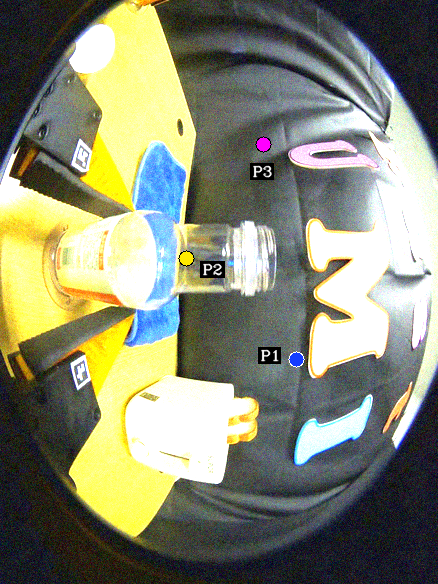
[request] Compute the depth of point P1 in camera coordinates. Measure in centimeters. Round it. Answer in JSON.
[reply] {"estimate_cm": 38}
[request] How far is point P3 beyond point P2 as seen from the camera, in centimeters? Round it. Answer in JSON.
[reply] {"estimate_cm": 34}
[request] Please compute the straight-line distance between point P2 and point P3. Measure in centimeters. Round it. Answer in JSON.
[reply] {"estimate_cm": 57}
